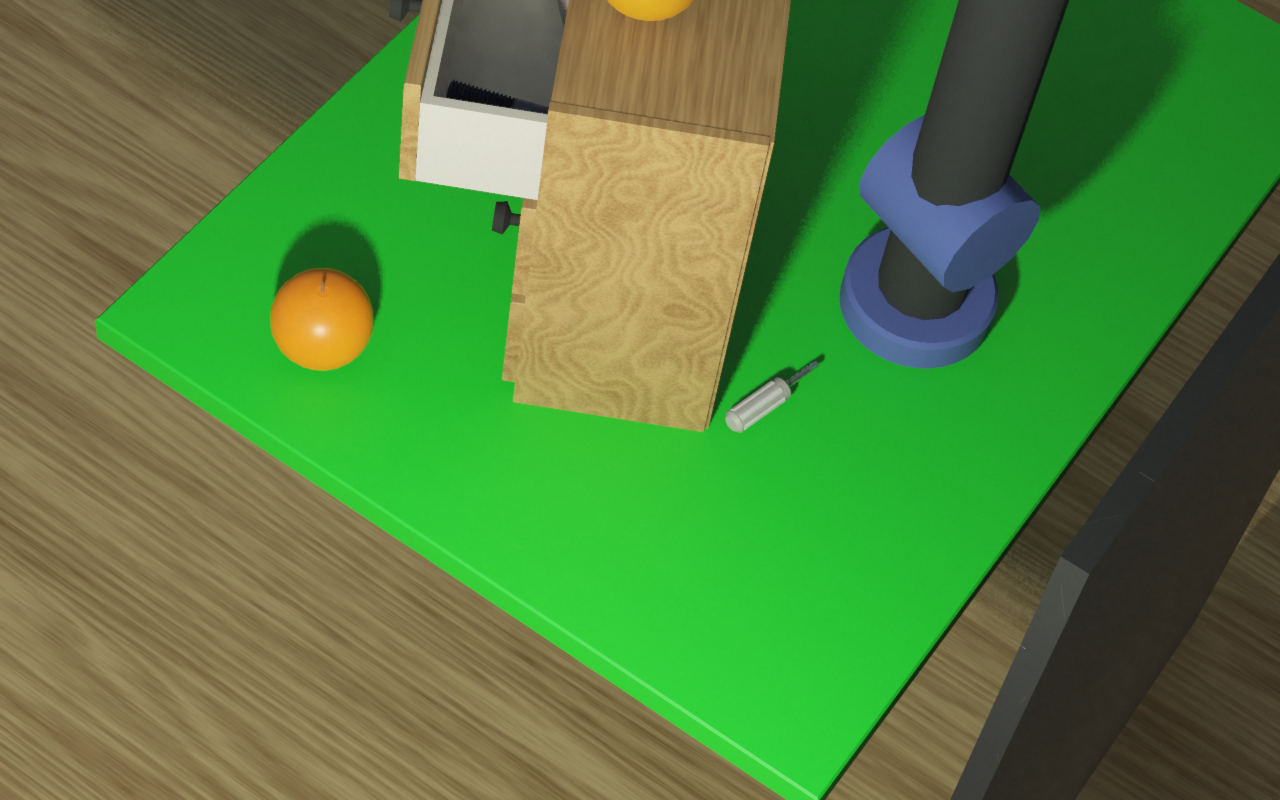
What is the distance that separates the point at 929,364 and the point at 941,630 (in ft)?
0.809

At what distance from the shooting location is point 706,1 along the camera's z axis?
1998 mm

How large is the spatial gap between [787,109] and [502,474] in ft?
1.529

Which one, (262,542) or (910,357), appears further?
(262,542)

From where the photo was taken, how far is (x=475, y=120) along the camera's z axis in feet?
6.446

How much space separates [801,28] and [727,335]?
46.8 cm

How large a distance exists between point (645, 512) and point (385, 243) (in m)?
0.332

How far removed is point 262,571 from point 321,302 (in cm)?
106.0

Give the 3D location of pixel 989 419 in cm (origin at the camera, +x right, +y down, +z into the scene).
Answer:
(28.8, 1.6, 226.6)

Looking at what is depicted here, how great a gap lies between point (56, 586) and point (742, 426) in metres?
1.199

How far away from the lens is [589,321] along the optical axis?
2123mm

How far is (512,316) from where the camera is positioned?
2150mm

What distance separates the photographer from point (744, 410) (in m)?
2.220

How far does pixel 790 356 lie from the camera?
2280mm

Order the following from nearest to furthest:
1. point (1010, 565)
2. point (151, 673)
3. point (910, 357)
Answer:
point (910, 357), point (151, 673), point (1010, 565)

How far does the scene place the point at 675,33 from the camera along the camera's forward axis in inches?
77.87

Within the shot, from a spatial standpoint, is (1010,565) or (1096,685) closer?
(1096,685)

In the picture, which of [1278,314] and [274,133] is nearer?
[1278,314]

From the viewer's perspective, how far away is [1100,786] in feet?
10.282

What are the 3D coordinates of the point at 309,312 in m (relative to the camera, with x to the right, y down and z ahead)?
(-0.260, -0.069, 2.165)

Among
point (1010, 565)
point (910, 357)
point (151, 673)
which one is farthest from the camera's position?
point (1010, 565)

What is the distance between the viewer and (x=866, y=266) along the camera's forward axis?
7.535ft

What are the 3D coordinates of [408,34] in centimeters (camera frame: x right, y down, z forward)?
(-20.5, -32.3, 243.2)
